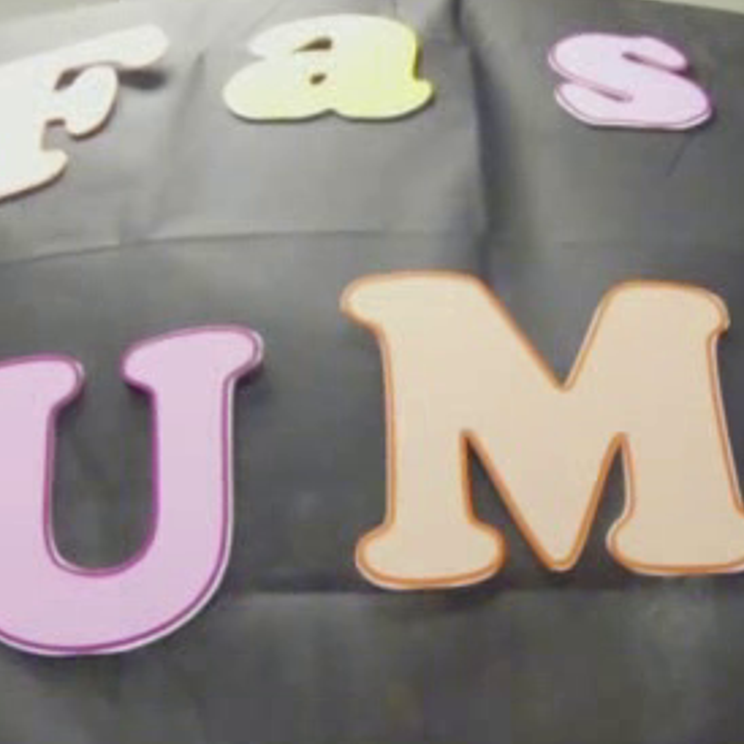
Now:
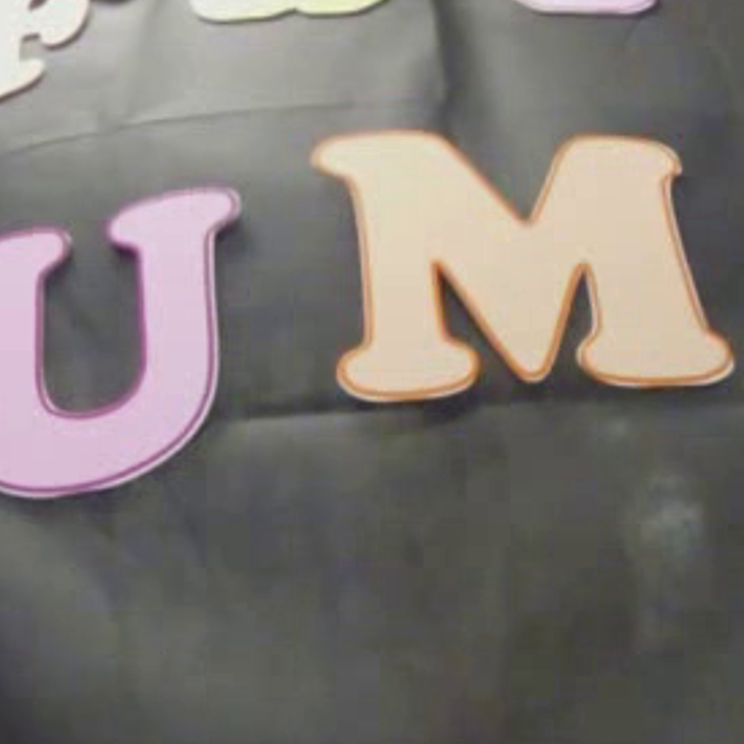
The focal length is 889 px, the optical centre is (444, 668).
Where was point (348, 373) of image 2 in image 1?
[367, 557]
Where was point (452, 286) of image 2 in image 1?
[481, 459]
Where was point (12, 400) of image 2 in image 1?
[19, 546]
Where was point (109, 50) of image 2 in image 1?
[136, 145]
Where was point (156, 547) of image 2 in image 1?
[161, 717]
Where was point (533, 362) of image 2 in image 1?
[561, 548]
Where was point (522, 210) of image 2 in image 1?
[559, 371]
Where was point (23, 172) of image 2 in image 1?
[39, 284]
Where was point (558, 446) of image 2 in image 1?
[580, 635]
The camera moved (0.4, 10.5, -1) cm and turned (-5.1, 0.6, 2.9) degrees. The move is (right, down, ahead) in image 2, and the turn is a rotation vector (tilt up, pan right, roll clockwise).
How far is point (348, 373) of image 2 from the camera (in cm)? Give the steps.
In image 1: (367, 557)
Lens distortion: too large to triangulate
Depth ≈ 63.8 cm
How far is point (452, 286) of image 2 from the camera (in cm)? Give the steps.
In image 1: (481, 459)
Lens distortion: too large to triangulate
Depth ≈ 63.7 cm
